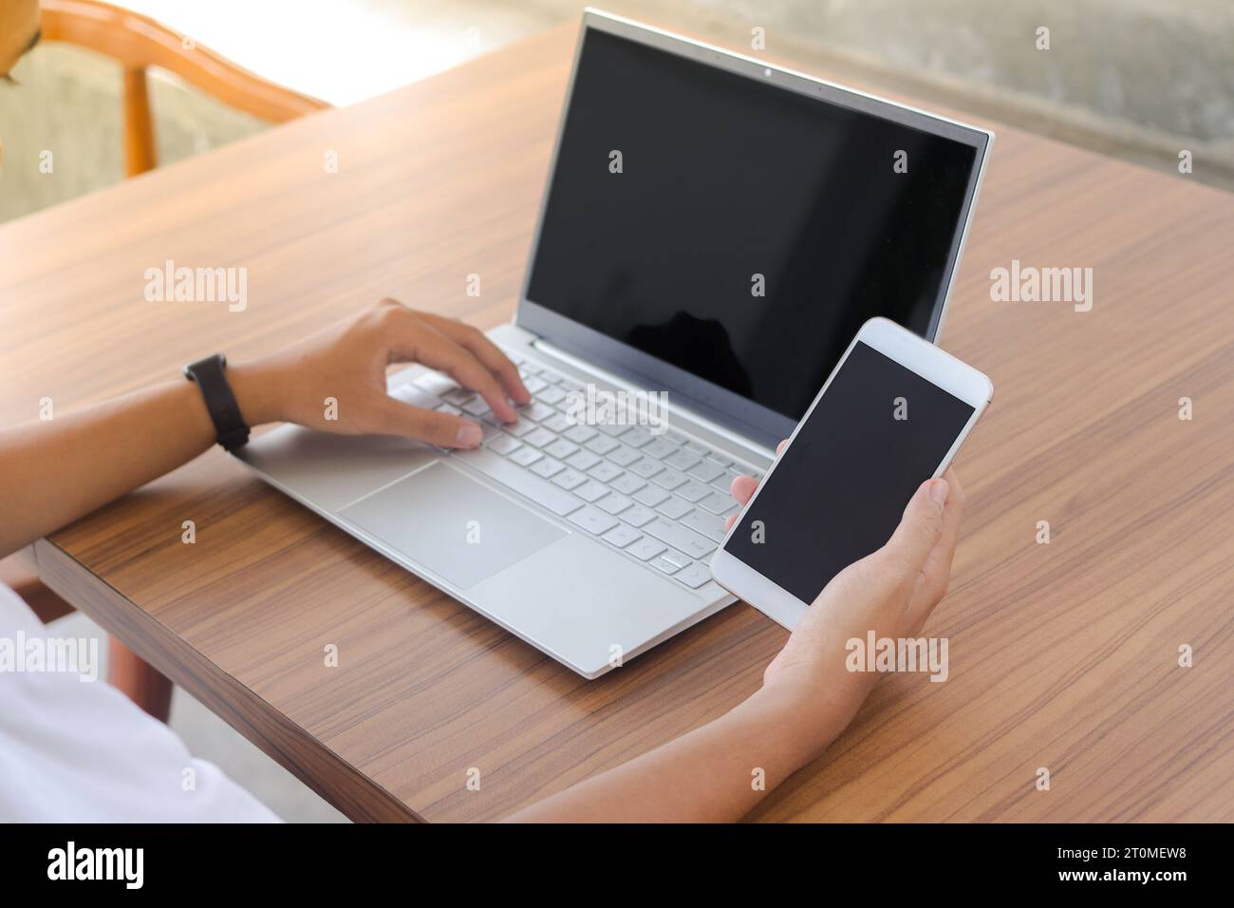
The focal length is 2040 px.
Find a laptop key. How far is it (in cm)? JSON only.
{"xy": [519, 481], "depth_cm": 115.0}
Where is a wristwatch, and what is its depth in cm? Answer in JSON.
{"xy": [218, 401], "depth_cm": 117.4}
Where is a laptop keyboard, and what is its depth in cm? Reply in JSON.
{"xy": [599, 473], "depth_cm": 115.4}
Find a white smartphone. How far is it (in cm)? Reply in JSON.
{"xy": [850, 467], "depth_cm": 103.8}
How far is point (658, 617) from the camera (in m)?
1.045
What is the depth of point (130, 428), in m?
1.156
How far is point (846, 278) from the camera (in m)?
1.137
